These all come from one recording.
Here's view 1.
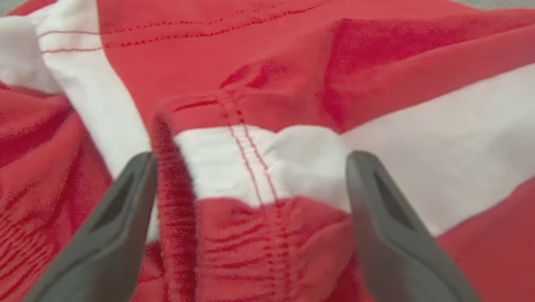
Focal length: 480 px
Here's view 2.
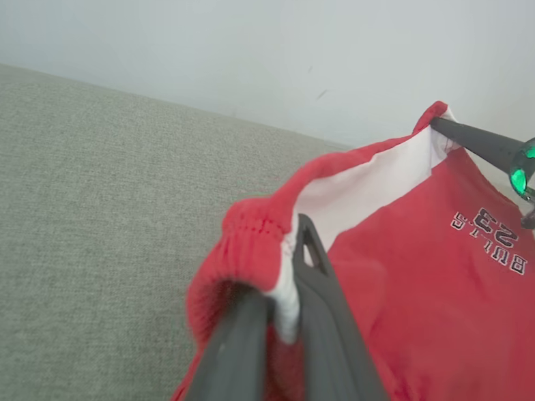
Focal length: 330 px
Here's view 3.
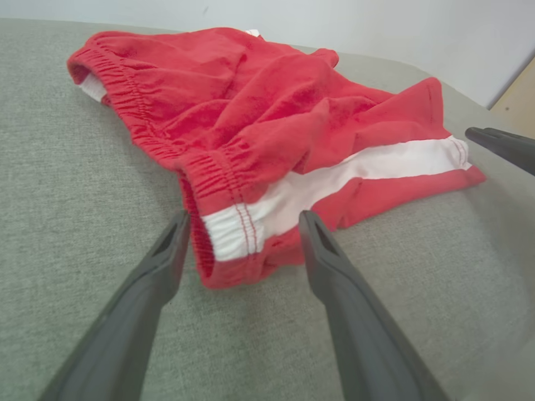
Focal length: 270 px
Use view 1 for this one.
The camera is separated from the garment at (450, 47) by 15.4 cm.
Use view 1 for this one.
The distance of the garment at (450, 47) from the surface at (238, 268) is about 10.5 cm.
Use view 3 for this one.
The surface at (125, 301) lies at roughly 6.5 cm from the camera.
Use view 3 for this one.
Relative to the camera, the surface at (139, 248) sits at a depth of 13.0 cm.
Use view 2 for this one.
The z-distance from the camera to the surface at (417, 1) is 44.9 cm.
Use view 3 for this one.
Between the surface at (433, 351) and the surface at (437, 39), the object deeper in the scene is the surface at (437, 39).
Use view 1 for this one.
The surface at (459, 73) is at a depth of 15.0 cm.
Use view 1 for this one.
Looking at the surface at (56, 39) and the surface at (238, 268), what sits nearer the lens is the surface at (238, 268).
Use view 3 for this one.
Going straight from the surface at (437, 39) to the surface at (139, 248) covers 102.2 cm.
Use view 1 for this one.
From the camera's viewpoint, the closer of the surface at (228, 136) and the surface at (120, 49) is the surface at (228, 136).
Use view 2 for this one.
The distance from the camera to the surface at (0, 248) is 14.7 cm.
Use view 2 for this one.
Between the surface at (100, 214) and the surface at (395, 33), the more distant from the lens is the surface at (395, 33).
